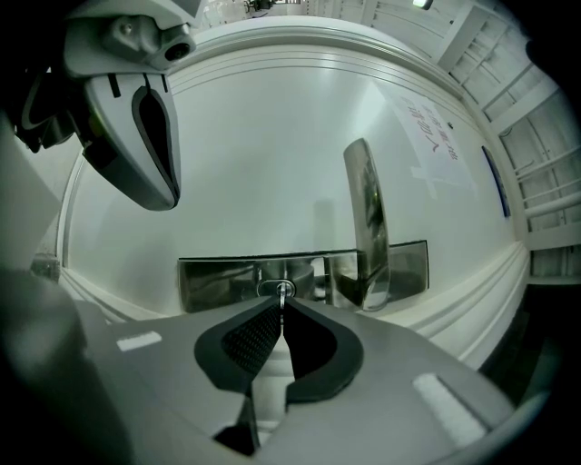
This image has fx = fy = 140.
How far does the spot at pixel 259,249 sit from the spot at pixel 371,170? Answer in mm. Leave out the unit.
132
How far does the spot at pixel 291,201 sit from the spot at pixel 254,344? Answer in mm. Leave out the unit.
141
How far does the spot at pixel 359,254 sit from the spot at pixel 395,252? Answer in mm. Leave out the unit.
87
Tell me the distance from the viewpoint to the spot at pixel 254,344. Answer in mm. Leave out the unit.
73
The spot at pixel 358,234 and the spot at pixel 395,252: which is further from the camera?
spot at pixel 395,252
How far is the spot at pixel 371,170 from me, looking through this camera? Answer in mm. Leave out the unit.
89
